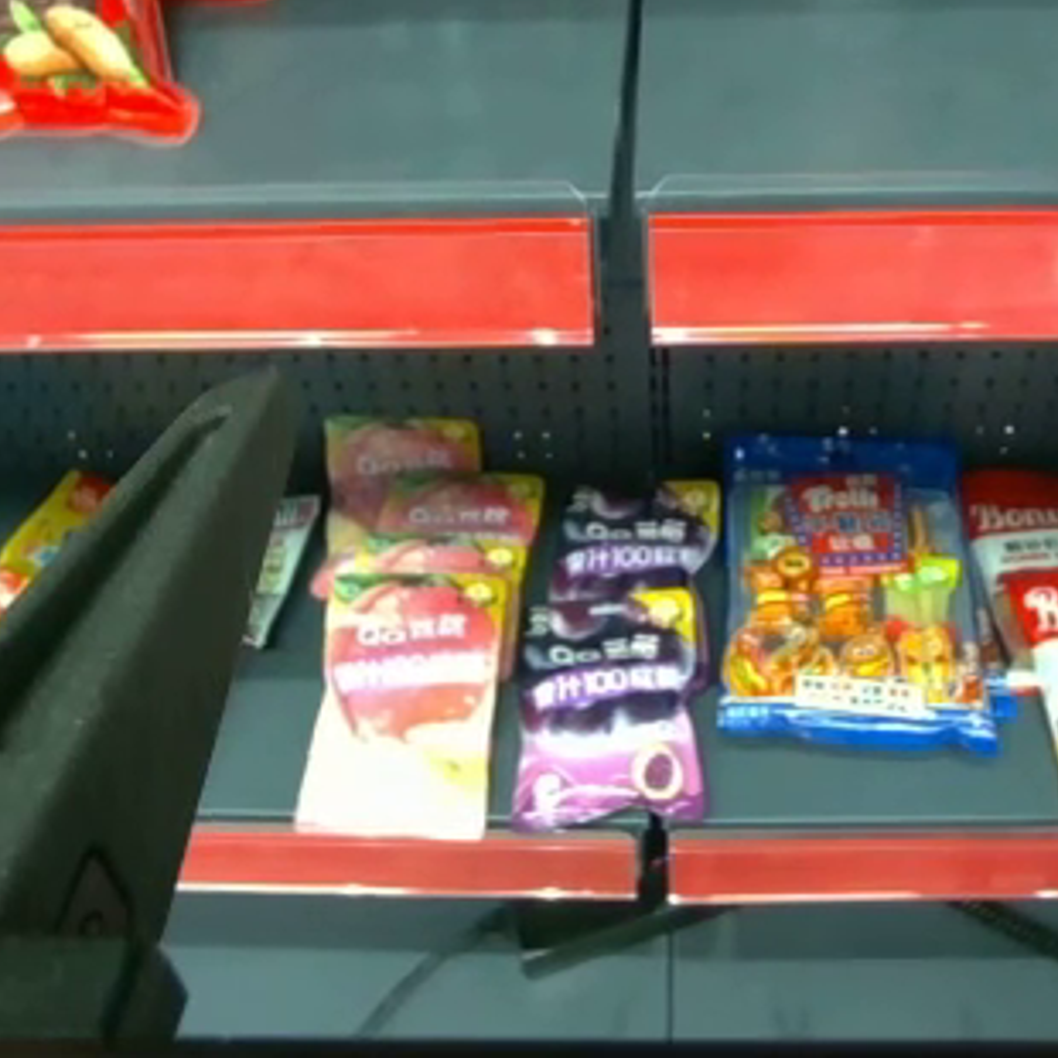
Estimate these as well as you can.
Would a gripper nudging the blue packet @ [858, 670] straight to the image's vertical midline push it left or right? left
Does a leftward nudge carry the blue packet @ [858, 670] toward the centre or away from the centre of the image? toward the centre
